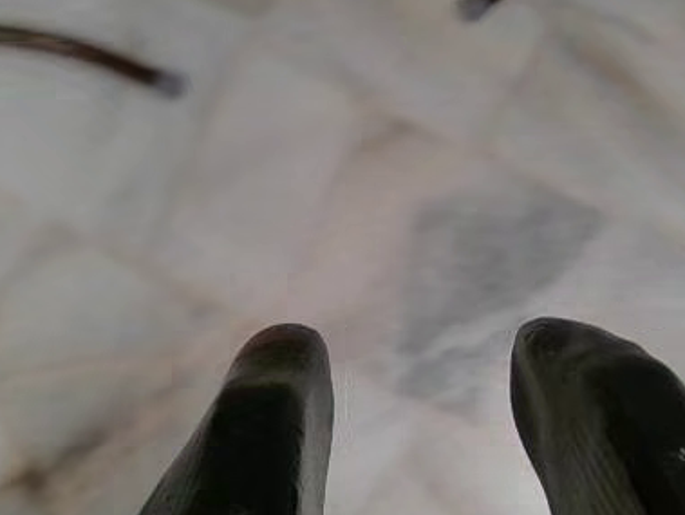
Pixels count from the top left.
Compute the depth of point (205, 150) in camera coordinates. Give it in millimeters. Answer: roughly 764 millimeters
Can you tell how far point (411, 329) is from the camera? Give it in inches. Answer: roughly 26.2 inches
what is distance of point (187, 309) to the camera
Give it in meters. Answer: roughly 0.678 meters
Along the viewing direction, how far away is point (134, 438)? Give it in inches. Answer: roughly 24.8 inches
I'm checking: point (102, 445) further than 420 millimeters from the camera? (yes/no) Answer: yes
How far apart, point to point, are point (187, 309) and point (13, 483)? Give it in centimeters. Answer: roughly 20.8 centimeters
